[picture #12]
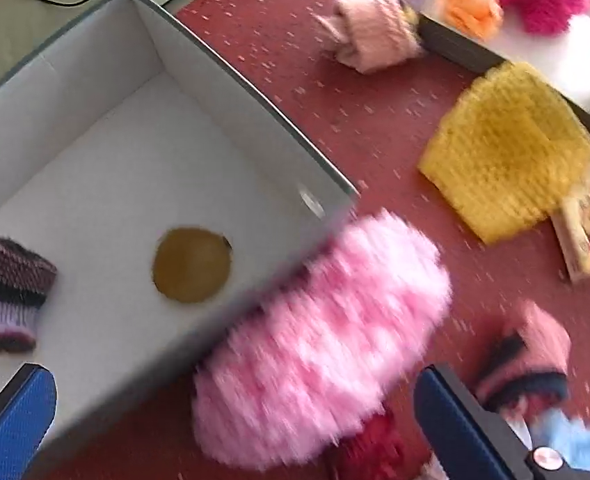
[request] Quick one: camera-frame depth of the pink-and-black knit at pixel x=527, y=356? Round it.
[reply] 9in.
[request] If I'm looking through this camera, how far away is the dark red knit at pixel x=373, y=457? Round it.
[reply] 8in.
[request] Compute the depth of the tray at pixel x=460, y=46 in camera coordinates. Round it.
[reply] 12in.
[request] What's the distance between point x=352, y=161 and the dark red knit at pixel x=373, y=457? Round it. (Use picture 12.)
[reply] 8in.
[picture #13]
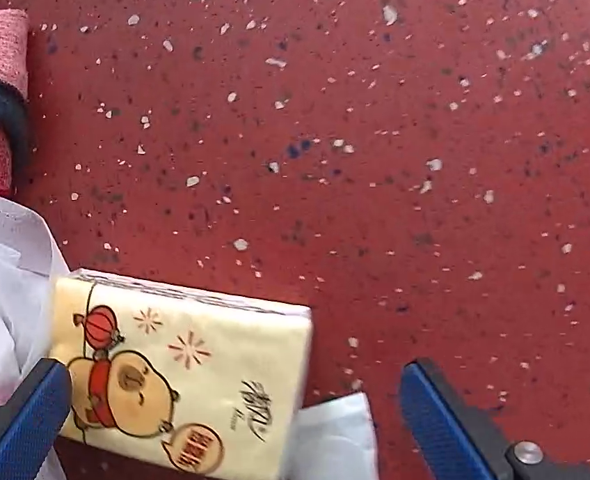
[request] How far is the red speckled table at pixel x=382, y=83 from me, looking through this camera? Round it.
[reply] 5in.
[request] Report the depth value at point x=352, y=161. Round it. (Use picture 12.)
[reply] 12in.
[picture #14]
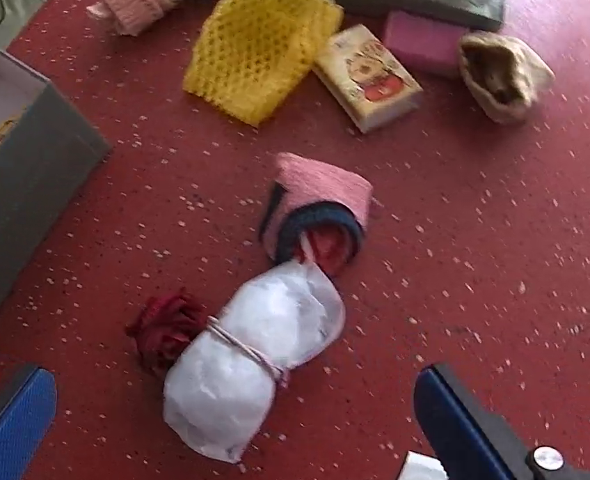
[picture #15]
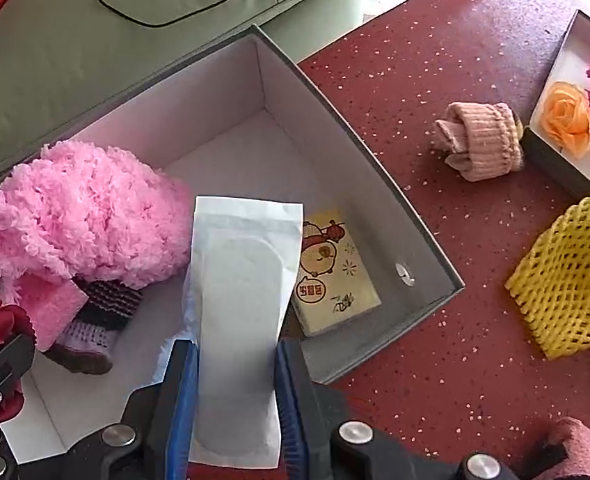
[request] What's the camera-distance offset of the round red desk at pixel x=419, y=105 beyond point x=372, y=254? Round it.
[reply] 2in.
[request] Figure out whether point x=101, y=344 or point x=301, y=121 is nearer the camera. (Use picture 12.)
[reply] Point x=101, y=344.
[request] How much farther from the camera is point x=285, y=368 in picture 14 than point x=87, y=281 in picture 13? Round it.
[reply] 4in.
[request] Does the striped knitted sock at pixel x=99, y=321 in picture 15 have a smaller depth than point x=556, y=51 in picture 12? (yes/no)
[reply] Yes.
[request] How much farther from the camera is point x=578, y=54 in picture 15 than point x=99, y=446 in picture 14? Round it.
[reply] 4in.
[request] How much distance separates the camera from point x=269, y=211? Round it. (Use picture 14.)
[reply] 10in.
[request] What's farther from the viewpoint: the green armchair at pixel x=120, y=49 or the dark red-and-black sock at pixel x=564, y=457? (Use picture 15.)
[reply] The green armchair.
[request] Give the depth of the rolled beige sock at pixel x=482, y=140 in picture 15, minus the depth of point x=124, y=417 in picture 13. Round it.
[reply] 7in.
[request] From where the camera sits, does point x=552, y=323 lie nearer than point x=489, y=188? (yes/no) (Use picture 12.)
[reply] Yes.
